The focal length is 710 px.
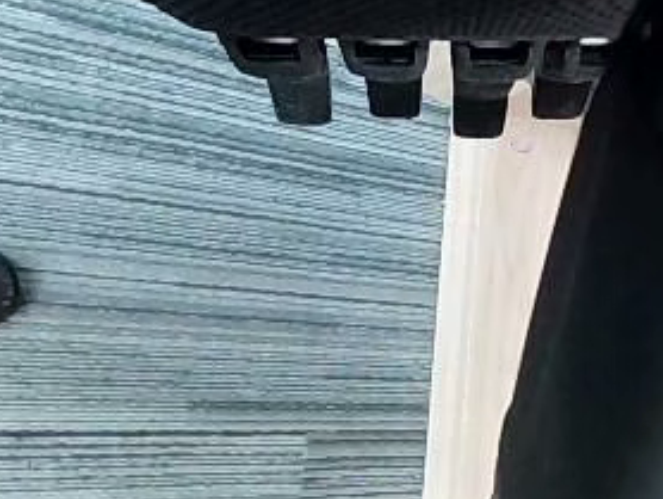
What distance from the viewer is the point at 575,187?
59mm

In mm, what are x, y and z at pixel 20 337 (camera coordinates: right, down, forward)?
(-223, 64, 569)

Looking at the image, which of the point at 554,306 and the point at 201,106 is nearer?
the point at 554,306

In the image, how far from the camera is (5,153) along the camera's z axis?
57.2 cm

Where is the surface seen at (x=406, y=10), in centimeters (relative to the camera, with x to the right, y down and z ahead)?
(0.8, -2.6, 7.7)

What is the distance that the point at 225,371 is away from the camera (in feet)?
2.013

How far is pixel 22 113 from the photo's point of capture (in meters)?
0.577

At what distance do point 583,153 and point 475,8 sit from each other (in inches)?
0.78

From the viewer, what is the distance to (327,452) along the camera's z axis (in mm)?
637

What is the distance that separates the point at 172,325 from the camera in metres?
0.603

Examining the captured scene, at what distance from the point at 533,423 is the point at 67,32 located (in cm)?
59.8

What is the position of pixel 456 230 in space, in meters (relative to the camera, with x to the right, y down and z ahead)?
(0.118, -0.018, 0.659)

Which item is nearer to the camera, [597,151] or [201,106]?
[597,151]

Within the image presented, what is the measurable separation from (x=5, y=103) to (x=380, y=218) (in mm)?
306

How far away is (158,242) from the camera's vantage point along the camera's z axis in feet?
1.976

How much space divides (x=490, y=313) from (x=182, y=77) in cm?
33.1

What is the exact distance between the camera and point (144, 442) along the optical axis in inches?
23.29

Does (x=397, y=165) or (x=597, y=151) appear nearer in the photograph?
(x=597, y=151)

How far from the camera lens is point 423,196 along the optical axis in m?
0.680

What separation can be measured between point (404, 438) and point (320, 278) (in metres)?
0.170

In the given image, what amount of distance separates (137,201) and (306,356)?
0.189 meters
